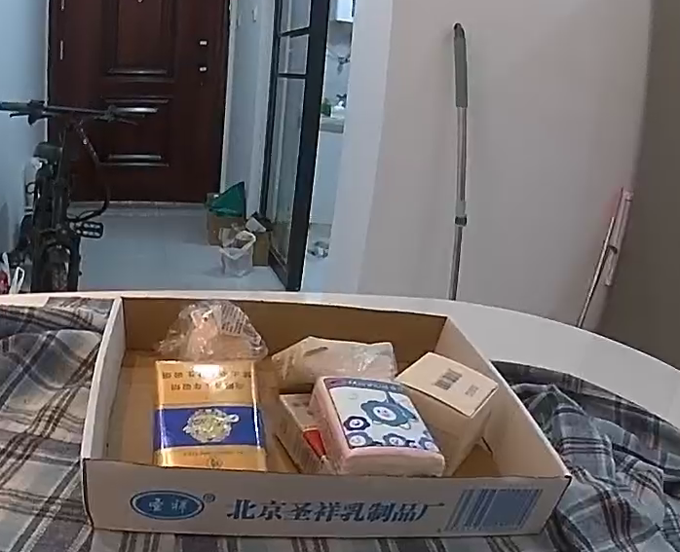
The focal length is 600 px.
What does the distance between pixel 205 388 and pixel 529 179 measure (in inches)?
65.53

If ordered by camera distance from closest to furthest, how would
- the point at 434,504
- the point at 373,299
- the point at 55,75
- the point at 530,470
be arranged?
the point at 434,504
the point at 530,470
the point at 373,299
the point at 55,75

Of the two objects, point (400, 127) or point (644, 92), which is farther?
point (644, 92)

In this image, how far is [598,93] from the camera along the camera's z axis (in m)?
1.76

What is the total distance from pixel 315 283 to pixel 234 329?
2.50 meters

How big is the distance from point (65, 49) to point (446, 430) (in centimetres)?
410.6

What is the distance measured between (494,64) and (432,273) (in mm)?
649

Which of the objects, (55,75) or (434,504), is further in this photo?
(55,75)

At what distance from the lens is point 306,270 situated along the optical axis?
295.4cm

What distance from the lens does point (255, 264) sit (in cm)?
309.1

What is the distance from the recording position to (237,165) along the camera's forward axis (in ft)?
12.48

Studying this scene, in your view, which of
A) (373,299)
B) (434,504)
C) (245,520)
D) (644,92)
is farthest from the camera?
(644,92)

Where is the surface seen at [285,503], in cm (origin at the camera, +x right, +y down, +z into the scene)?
(-2.1, 9.8, 24.4)

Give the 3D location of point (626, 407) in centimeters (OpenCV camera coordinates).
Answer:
(21.2, 7.9, 39.3)

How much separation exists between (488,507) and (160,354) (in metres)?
0.23

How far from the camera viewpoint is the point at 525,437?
0.33 metres

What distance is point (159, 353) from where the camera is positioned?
38.4 cm

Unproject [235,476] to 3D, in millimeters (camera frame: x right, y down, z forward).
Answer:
(-42, 82, 234)

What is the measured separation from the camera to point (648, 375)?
0.59 m

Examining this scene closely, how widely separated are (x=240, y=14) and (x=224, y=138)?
916 mm

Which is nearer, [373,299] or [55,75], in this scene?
[373,299]

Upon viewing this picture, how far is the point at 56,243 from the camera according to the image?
1809 mm

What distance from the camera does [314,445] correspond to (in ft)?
0.95
